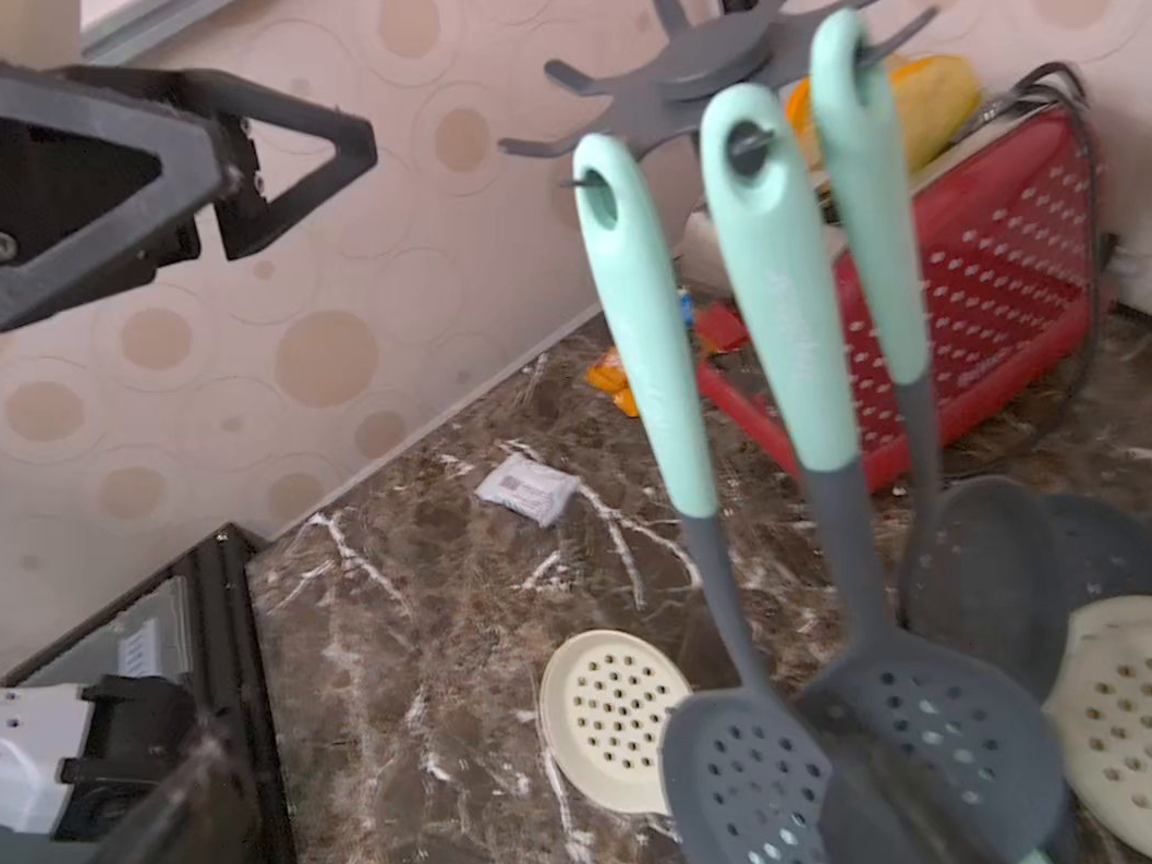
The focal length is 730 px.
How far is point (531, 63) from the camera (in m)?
0.720
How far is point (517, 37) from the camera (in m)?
0.702
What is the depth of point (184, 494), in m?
0.750
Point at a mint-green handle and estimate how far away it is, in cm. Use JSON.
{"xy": [800, 369], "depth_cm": 17.7}
